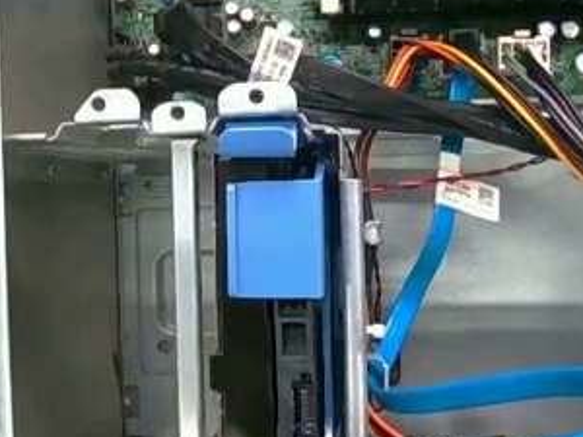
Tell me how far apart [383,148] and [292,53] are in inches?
3.82

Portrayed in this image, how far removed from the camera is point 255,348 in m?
0.179

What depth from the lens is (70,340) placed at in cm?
26.3

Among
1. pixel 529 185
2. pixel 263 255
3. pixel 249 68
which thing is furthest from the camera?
pixel 529 185

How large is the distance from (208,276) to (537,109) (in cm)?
13.0

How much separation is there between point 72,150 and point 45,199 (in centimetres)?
3.5

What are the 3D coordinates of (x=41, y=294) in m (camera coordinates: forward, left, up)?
(0.237, 0.077, -0.023)

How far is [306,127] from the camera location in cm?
17.5

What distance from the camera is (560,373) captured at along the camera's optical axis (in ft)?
0.653

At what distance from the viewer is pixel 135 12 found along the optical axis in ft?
1.028

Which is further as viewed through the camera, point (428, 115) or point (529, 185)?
point (529, 185)

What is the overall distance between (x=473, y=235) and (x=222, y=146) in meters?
0.185

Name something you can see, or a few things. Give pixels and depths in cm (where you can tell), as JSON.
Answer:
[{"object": "blue flat cable", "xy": [512, 389]}, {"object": "disk", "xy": [273, 222], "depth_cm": 17.2}]

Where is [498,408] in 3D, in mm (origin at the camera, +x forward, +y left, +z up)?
(330, -88, -81)

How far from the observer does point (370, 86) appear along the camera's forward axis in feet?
0.794

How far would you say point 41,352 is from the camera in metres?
0.234

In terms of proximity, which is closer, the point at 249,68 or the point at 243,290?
the point at 243,290

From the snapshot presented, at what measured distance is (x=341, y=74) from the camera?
241mm
